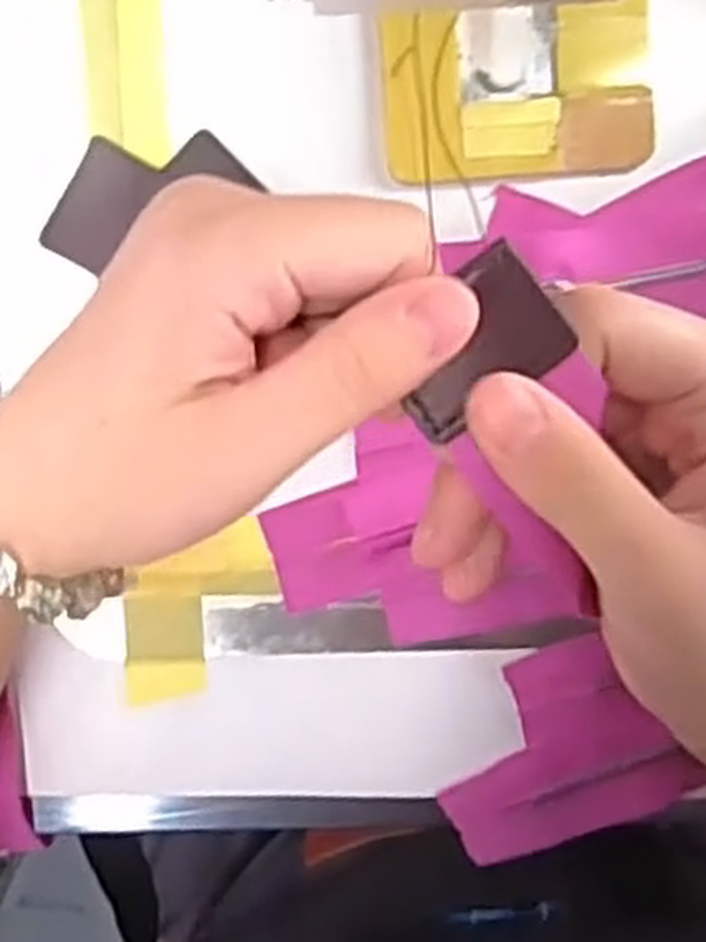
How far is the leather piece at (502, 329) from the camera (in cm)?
23.5
